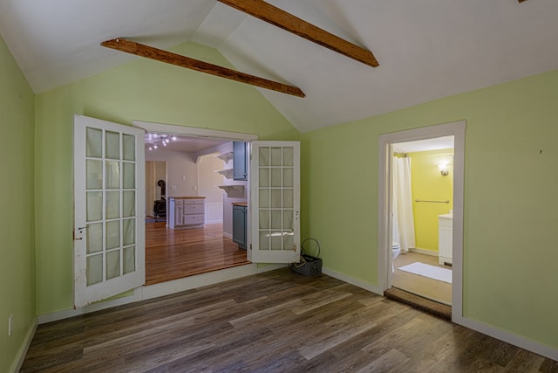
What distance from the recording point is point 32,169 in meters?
2.58

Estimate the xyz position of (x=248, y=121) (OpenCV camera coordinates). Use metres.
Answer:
(-0.49, -1.04, 4.16)

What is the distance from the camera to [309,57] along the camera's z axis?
123 inches

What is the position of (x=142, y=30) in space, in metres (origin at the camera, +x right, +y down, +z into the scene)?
(-1.41, -1.61, 2.65)

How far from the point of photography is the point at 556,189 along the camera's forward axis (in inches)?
83.5

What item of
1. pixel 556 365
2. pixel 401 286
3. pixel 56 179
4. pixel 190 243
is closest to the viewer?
pixel 556 365

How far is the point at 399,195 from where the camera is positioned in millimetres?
5402

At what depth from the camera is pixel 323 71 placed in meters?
3.24

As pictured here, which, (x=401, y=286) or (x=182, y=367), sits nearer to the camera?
(x=182, y=367)

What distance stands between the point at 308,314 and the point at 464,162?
7.60 ft

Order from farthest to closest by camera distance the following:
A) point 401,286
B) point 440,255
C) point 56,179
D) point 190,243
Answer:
point 190,243
point 440,255
point 401,286
point 56,179

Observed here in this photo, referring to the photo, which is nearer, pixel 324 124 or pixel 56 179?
pixel 56 179

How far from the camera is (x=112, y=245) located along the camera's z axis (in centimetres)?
295

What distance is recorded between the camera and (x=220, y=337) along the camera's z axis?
2455mm

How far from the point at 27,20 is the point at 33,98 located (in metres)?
1.26

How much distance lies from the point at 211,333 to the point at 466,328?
8.34 ft

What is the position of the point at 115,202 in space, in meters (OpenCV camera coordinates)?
(-1.89, 0.18, 2.96)

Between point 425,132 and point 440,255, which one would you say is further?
point 440,255

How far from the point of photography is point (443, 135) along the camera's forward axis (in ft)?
9.31

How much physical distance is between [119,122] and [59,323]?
2.28 m

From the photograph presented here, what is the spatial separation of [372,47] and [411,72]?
0.50m

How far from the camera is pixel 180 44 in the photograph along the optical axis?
3580 millimetres

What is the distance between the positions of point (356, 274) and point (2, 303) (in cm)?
363
